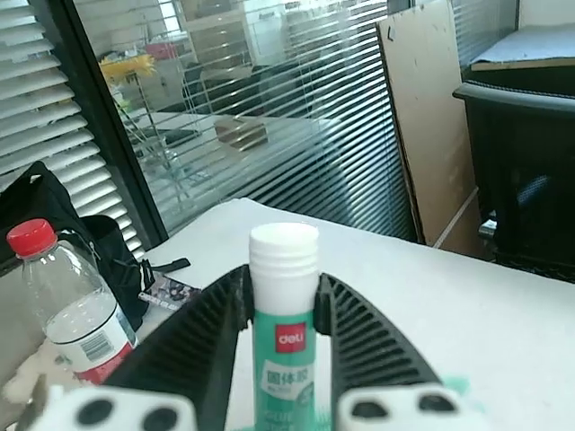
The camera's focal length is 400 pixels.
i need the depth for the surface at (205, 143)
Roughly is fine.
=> 80cm
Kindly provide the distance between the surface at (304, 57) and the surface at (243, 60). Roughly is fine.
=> 19cm
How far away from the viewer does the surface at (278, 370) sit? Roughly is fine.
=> 13cm
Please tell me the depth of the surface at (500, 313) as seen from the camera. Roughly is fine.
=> 43cm
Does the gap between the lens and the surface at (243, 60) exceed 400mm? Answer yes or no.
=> yes
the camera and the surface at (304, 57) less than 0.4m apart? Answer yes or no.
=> no
